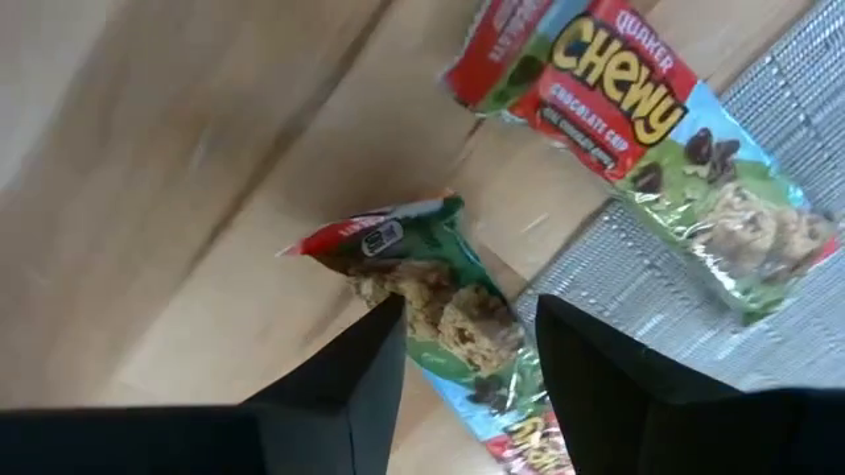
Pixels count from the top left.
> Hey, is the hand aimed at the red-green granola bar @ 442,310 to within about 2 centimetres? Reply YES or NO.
YES.
